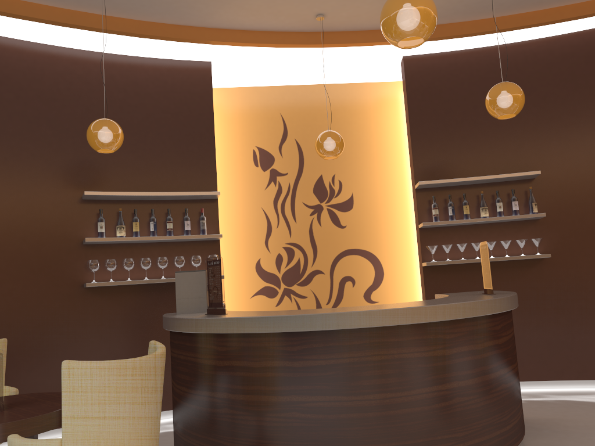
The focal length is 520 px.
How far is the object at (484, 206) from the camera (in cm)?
555.6
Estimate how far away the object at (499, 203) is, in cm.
552.4
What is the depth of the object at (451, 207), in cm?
558.4
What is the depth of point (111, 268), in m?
4.950
